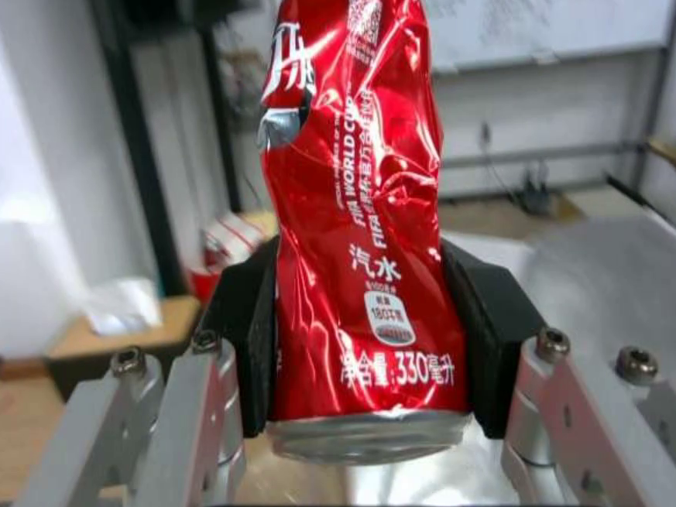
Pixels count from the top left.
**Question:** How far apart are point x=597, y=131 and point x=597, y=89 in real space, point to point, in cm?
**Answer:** 22.4 centimeters

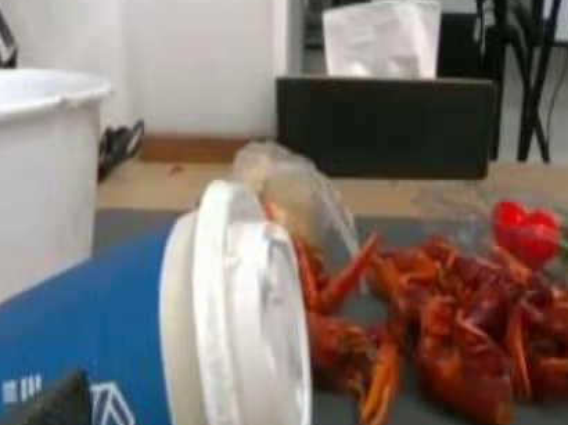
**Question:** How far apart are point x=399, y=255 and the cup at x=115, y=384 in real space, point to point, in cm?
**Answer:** 24.1 centimeters

